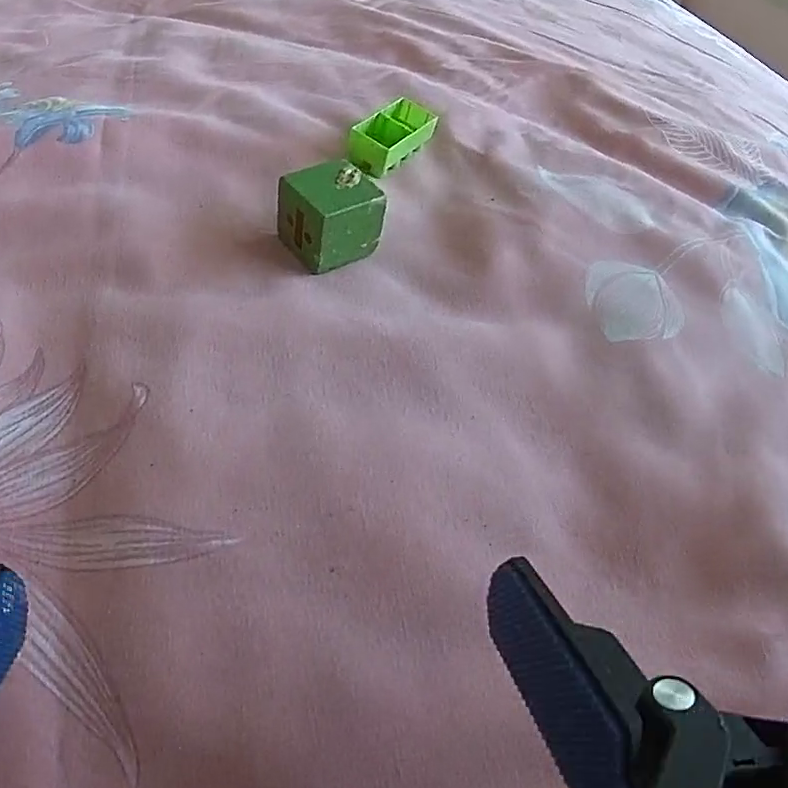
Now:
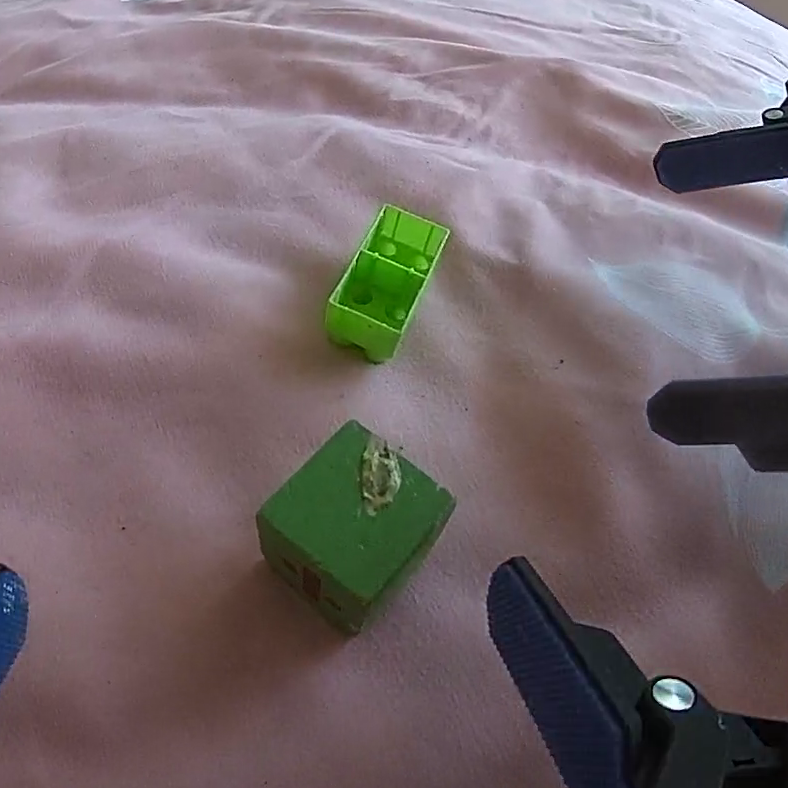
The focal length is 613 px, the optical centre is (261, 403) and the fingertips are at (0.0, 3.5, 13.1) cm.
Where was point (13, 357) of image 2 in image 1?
[162, 124]
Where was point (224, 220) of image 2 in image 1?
[307, 97]
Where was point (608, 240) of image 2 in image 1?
[557, 161]
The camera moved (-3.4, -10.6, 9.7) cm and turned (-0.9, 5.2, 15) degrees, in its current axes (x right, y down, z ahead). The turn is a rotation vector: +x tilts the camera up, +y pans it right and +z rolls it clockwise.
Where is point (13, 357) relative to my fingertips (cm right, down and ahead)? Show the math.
Same point in image 1: (162, 124)
Lens distortion: too large to triangulate
Depth: about 17.0 cm
Right of the camera: about -7.3 cm
Down from the camera: about -1.4 cm
Offset = (right, down, depth) - fingertips = (-7.3, -1.4, 17.0) - (0.0, 3.5, 13.1) = (-7.3, -4.9, 3.9) cm
Would closing now pinch that exact spot? no
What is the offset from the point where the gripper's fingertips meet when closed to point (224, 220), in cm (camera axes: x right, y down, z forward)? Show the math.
Same point in image 1: (307, 97)
Lens distortion: too large to triangulate
Depth: about 20.5 cm
Right of the camera: about -1.3 cm
Down from the camera: about -6.3 cm
Offset = (right, down, depth) - fingertips = (-1.3, -6.3, 20.5) - (0.0, 3.5, 13.1) = (-1.3, -9.8, 7.4) cm
Would closing now pinch that exact spot? no
